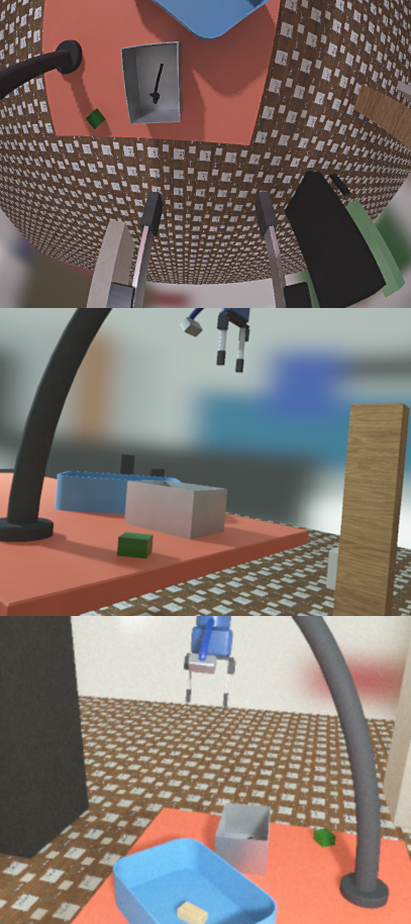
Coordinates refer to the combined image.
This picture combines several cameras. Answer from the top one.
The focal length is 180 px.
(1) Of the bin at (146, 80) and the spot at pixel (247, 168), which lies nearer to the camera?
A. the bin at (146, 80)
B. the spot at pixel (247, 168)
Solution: A
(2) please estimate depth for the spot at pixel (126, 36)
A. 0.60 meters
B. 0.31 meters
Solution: B
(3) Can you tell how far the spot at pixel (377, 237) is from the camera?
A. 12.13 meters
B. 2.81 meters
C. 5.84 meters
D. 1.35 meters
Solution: D
